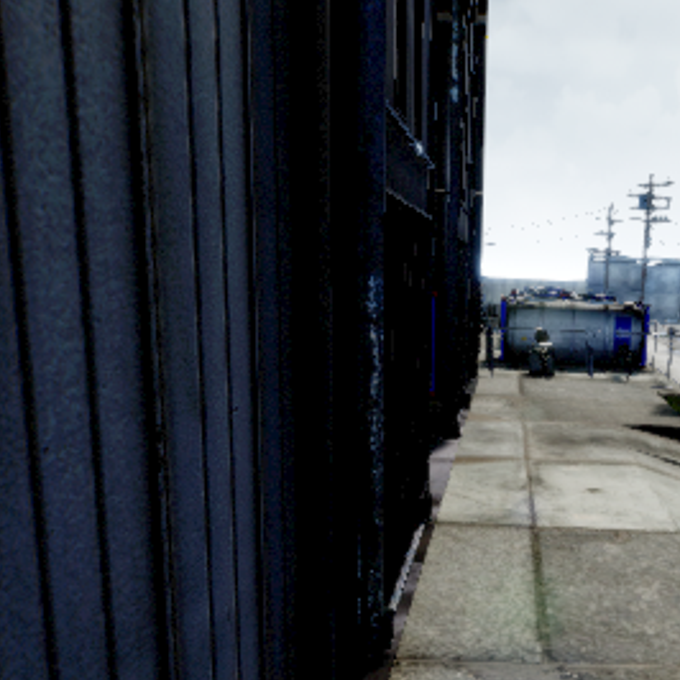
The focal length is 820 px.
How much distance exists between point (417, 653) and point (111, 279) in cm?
592

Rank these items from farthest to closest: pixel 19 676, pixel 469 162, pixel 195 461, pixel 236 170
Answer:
1. pixel 469 162
2. pixel 236 170
3. pixel 195 461
4. pixel 19 676

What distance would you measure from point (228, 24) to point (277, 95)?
0.81m

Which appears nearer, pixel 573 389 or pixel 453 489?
pixel 453 489

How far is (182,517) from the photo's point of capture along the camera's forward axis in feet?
12.0

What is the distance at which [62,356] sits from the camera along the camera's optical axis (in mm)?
2760

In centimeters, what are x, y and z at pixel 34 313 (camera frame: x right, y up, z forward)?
(-83, 5, 262)

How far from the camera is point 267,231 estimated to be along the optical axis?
4846mm

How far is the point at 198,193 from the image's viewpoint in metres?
3.85

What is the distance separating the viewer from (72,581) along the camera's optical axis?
9.11 feet

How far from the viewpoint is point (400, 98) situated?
29.7 ft

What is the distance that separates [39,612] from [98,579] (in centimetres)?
35

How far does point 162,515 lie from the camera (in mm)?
3442

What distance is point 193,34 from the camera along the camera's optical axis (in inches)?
150

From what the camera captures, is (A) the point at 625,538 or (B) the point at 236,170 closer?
(B) the point at 236,170

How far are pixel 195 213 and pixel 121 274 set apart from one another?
756mm

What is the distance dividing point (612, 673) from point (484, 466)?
8412mm

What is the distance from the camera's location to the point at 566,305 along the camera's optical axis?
3757cm

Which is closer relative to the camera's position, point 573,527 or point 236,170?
point 236,170

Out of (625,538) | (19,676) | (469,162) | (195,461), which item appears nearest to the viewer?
(19,676)

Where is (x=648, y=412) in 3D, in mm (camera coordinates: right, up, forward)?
(8582, -1995, 21608)

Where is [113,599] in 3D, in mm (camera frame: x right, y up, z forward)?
(-769, -929, 3036)

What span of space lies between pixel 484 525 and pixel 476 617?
333 cm
